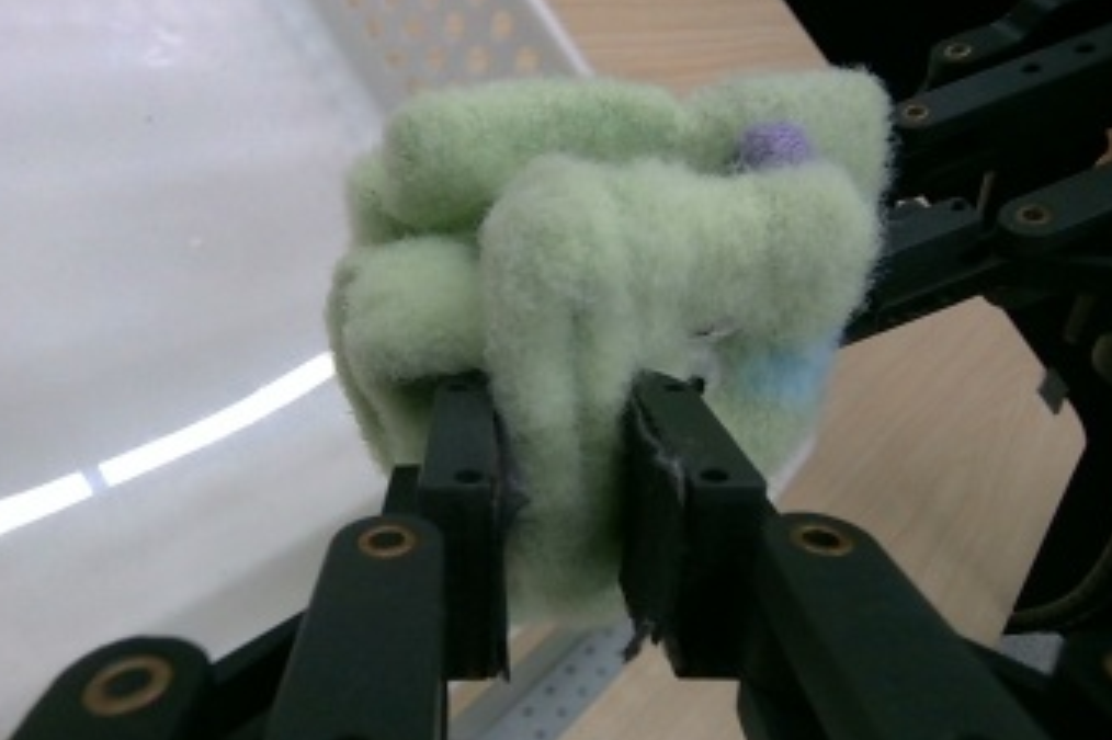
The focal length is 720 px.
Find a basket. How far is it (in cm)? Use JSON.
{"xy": [90, 471], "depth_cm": 18.1}
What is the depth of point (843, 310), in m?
0.103
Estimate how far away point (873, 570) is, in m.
0.062
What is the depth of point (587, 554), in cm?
9.4
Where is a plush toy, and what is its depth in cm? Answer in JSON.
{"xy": [613, 228], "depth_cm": 8.5}
